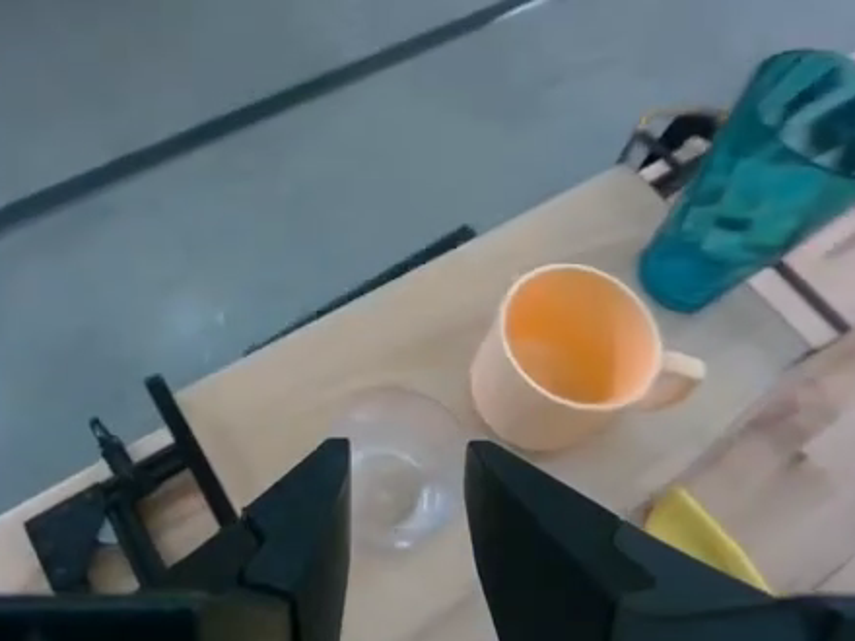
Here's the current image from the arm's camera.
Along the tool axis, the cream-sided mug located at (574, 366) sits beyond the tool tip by 264 mm.
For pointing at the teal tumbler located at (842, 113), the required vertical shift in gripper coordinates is up.
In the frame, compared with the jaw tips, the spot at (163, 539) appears lower.
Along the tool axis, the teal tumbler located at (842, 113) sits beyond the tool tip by 267 mm.
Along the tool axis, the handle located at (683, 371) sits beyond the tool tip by 223 mm.
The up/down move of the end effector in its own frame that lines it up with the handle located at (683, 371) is 70 mm down.
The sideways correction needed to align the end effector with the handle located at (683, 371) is 169 mm right.
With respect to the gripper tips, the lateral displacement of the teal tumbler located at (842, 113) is 254 mm right.
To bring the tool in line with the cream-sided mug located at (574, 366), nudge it right.
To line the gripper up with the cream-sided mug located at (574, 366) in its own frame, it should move 124 mm right and 82 mm down.
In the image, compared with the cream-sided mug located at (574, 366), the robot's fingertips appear lower.
